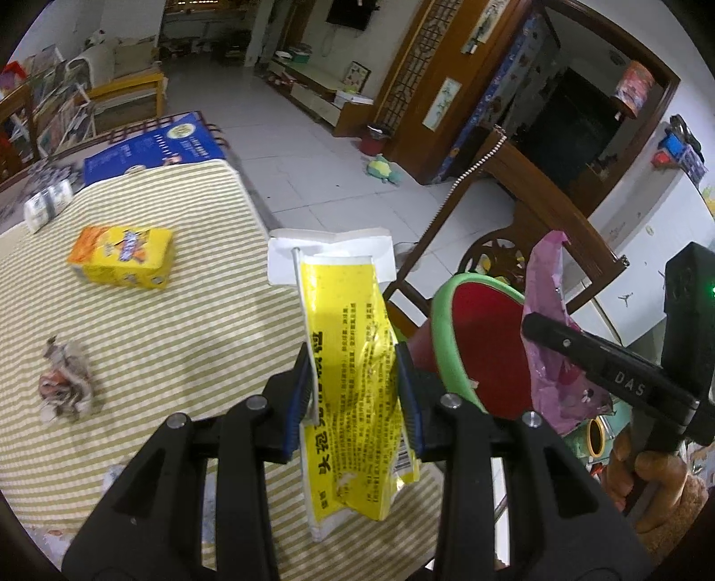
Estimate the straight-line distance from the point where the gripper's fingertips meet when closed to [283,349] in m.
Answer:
0.146

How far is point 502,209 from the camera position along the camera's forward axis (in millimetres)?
2705

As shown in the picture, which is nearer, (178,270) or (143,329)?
(143,329)

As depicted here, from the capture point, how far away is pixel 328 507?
0.087m

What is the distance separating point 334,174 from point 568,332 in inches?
77.39

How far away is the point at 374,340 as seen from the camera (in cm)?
10.5

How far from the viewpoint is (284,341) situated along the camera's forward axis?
0.261 m

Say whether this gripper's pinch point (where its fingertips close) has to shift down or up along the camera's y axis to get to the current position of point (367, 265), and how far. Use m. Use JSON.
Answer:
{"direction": "up", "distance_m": 0.041}

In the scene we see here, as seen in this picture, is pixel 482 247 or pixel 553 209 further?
pixel 482 247

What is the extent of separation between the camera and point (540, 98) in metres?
2.260

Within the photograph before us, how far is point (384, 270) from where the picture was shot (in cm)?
15.2

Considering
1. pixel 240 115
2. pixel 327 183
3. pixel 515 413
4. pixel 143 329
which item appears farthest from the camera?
pixel 240 115

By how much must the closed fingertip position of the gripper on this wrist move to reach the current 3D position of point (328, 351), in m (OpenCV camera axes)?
(-0.010, -0.010, -0.036)

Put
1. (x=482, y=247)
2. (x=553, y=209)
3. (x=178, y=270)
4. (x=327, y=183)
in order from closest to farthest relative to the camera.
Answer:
(x=178, y=270) < (x=553, y=209) < (x=482, y=247) < (x=327, y=183)

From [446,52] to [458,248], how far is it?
1618mm

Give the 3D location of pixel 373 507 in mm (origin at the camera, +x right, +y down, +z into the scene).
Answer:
(8, 100, 91)

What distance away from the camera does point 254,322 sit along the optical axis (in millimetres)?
259

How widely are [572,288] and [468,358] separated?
1142 millimetres

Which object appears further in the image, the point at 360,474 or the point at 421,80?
the point at 421,80

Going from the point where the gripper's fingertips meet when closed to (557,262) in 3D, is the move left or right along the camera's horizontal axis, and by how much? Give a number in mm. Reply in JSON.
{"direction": "right", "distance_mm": 128}

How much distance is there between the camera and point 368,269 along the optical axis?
0.107 metres

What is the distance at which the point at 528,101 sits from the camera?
2192 mm

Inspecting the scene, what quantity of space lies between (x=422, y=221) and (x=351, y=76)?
72.91 inches

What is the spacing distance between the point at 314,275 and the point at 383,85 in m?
2.700

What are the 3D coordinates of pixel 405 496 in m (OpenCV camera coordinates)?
(0.047, 0.203, 0.196)

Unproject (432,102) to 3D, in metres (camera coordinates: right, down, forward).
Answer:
(0.628, -1.466, 1.857)

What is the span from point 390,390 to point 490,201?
3.142 meters
